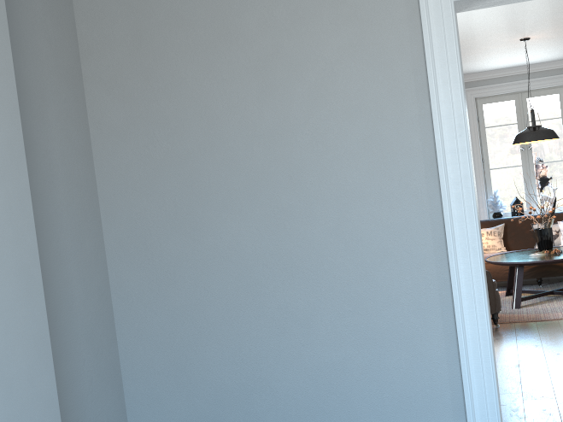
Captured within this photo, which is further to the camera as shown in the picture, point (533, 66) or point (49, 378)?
point (533, 66)

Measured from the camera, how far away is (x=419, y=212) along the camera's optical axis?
308 cm

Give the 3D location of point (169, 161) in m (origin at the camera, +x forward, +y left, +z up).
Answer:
(3.38, 0.49, 0.22)

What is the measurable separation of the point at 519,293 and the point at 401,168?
4.87m

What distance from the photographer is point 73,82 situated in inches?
134

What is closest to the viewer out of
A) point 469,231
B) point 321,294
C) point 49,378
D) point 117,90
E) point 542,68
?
point 49,378

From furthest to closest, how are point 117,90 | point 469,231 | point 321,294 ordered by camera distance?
point 117,90
point 321,294
point 469,231

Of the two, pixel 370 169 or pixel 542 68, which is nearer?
pixel 370 169

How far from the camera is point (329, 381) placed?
127 inches

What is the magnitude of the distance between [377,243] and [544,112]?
24.4ft

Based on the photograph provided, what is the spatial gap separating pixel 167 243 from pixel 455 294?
4.19 ft

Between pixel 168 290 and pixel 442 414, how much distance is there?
1.30 metres

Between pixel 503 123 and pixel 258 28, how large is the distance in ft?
24.1

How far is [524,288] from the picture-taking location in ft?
28.6

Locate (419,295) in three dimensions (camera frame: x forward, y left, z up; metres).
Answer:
(3.09, -0.57, -0.35)

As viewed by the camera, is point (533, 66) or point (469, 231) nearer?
point (469, 231)

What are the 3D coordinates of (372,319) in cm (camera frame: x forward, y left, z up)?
(315, -38, -45)

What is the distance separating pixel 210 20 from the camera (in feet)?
10.8

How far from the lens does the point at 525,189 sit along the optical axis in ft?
32.3

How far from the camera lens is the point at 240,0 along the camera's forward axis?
3252 millimetres

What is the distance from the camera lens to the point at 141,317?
11.3 ft

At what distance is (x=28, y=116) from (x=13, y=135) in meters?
0.60

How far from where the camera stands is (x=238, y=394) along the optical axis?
3.33 meters
